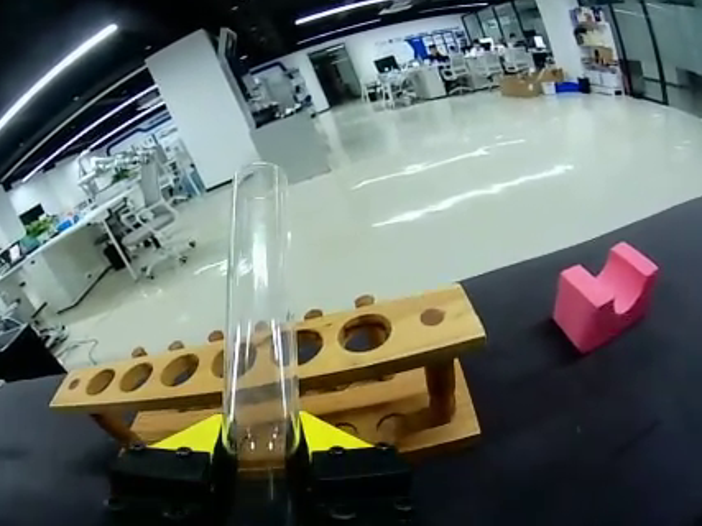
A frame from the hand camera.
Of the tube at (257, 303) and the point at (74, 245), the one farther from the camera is the point at (74, 245).
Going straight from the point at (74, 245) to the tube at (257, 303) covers 3.91 m.
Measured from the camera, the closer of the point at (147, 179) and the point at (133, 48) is the point at (147, 179).
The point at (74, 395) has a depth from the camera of 0.14 m.
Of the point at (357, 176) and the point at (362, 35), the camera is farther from the point at (362, 35).
